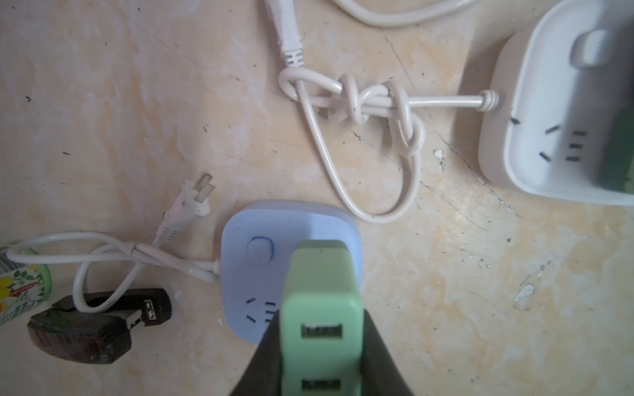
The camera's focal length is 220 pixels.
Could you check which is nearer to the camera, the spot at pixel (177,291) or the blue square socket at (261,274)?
the blue square socket at (261,274)
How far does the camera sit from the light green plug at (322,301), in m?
0.065 m
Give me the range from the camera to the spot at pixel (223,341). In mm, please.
204 mm
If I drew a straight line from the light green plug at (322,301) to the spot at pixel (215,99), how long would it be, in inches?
6.3 in
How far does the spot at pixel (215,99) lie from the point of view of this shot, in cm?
16.6 cm
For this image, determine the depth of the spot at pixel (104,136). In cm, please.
18.0 cm
